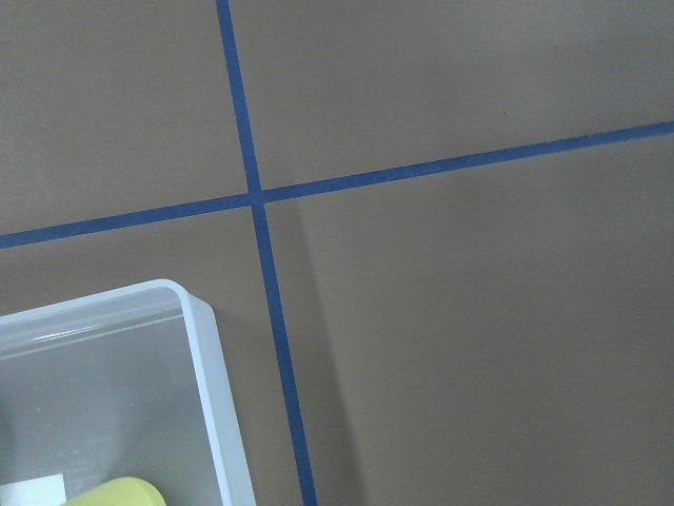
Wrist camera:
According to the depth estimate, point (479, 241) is 377mm from the camera.
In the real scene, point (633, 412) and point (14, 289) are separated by 470mm, point to point.
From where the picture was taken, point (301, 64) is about 386mm away.
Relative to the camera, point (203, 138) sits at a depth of 376mm.
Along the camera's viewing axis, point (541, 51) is 396mm out.
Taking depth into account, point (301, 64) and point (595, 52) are 239mm apart.
